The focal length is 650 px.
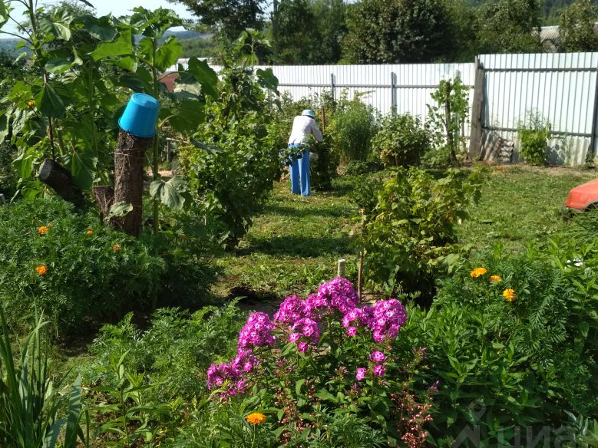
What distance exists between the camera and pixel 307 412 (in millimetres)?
2647

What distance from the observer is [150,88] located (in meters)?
5.15

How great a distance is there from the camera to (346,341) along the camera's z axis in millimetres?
2849

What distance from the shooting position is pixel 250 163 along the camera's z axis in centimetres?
710

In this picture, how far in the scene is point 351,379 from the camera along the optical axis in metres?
2.72

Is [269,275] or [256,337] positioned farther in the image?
[269,275]

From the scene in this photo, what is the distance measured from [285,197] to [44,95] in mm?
5658

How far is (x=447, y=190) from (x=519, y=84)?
9145 millimetres

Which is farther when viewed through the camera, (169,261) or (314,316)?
(169,261)

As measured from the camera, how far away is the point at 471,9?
38.4m

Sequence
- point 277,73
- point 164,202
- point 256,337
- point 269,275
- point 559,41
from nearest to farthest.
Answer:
point 256,337
point 164,202
point 269,275
point 277,73
point 559,41

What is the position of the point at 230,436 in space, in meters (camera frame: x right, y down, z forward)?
(-0.25, 0.76, 2.31)

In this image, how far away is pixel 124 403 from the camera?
3.11 m

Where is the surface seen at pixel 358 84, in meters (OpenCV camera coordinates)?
(1.50, -3.53, 16.35)

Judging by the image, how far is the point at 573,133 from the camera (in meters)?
12.2

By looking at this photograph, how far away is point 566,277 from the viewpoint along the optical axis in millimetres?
3451

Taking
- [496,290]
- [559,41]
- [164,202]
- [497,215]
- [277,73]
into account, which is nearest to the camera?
[496,290]

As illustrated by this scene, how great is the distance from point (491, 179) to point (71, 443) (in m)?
9.65

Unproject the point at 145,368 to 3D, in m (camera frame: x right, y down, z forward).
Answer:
(-0.81, 0.76, 3.40)

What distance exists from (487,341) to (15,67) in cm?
1192

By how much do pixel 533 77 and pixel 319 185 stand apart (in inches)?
205

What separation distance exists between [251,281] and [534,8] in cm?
3250

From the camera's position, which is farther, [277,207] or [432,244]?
[277,207]
